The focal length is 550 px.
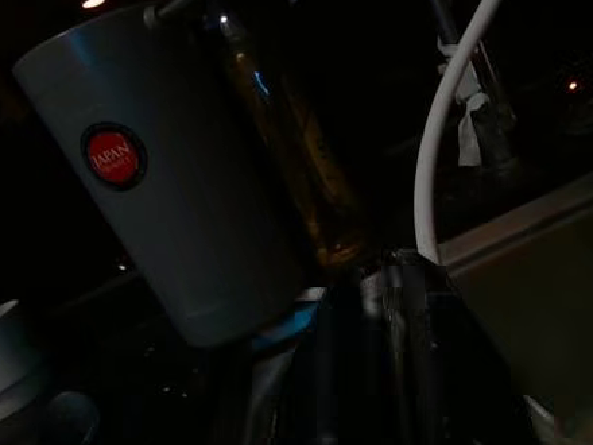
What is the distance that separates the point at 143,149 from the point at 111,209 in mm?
57

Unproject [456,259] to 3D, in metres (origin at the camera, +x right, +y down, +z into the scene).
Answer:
(0.119, 0.027, 0.406)

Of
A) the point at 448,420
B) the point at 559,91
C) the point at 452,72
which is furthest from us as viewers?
the point at 559,91

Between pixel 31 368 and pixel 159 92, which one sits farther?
pixel 31 368

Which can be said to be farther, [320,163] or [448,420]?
[320,163]

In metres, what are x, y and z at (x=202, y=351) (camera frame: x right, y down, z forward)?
(-0.069, 0.094, 0.417)

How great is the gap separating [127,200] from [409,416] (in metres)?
0.35

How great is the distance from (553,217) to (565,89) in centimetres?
15.6

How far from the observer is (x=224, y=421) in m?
0.35

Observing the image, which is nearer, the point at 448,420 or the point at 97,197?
the point at 448,420

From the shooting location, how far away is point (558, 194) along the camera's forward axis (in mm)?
400

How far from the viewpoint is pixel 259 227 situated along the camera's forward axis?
41.0 cm

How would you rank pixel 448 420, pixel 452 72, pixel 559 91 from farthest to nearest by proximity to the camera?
pixel 559 91 > pixel 452 72 > pixel 448 420

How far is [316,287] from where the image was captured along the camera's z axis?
1.440 ft

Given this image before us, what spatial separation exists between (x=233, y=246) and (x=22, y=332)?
0.794ft

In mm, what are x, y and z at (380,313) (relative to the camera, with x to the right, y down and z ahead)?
(12, 13, 81)

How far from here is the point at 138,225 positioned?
1.303 feet

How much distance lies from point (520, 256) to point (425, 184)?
138 mm

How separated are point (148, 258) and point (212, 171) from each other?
79 mm

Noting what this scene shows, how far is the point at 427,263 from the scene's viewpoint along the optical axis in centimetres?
9.1

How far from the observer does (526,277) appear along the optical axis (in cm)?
39.0

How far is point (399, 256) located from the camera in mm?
91

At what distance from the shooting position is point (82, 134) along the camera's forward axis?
0.39 m
